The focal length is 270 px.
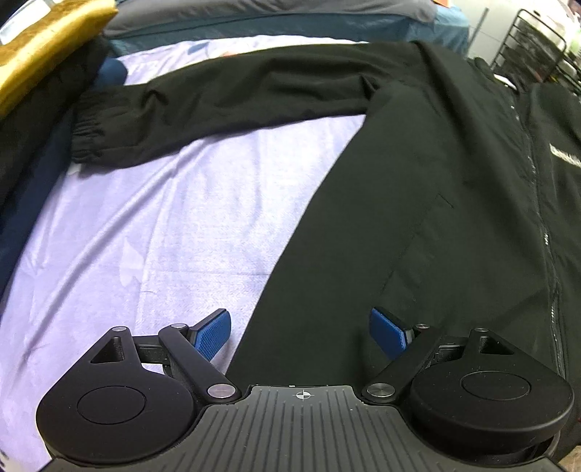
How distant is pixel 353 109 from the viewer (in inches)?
10.88

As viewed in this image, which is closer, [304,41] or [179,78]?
[179,78]

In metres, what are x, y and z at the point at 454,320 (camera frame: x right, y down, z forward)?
(0.119, 0.062, 0.178)

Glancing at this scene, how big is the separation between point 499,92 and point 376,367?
49.0 cm

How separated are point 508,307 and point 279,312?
0.200 metres

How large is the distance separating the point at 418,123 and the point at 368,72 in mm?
102

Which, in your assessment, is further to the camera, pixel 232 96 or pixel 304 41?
pixel 304 41

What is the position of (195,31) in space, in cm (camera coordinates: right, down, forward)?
(-36.1, -72.8, 67.2)

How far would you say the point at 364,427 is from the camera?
47 mm

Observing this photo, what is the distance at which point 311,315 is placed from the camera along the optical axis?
179 mm

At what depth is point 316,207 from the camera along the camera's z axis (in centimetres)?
21.2

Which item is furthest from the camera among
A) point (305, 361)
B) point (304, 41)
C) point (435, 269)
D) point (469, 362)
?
point (304, 41)

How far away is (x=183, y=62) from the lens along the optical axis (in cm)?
32.7

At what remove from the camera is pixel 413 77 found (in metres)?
0.304

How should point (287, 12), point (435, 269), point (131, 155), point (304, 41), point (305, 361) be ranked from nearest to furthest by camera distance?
point (305, 361), point (435, 269), point (131, 155), point (304, 41), point (287, 12)

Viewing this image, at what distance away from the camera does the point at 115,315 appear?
17.5cm

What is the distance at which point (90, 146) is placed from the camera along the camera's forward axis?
214mm

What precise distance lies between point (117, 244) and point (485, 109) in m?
0.483

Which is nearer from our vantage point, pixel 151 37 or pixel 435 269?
pixel 435 269

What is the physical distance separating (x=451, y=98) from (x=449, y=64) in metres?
0.106

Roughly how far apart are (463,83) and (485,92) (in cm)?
5.7

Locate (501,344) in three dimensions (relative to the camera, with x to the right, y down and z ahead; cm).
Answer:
(7.4, 3.8, 7.3)

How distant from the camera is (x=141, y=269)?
194 millimetres
